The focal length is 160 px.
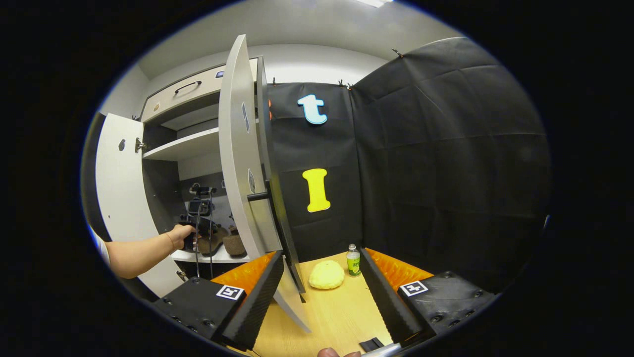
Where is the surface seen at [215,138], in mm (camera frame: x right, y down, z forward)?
(-346, -170, 436)

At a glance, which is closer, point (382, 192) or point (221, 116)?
point (221, 116)

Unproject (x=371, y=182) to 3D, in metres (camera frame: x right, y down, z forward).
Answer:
(0.383, 0.002, 1.083)

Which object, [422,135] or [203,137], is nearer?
[203,137]

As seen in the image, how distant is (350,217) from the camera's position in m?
1.170

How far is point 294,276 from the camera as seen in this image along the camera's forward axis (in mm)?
439

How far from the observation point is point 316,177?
3.551 feet

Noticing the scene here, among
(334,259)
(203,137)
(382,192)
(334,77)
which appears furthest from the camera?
(334,77)

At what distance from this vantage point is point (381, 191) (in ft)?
3.318

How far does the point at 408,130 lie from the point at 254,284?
3.083ft

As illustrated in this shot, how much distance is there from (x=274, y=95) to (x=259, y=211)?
42.64 inches

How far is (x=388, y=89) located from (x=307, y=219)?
3.693ft

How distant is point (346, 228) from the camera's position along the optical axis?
45.73 inches

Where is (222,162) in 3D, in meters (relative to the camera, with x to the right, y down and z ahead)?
(-0.102, -0.024, 0.147)

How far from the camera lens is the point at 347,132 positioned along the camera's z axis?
1.163 metres

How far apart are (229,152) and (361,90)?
125.9 cm

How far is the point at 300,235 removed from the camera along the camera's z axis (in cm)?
103.1

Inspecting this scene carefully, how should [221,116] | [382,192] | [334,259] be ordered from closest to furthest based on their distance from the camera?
[221,116] < [334,259] < [382,192]

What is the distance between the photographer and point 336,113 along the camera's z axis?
3.738 feet

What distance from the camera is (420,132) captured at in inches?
26.16

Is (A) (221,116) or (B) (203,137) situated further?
(B) (203,137)

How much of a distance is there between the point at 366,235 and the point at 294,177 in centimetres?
76.5

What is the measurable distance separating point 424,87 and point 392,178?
65.2 centimetres
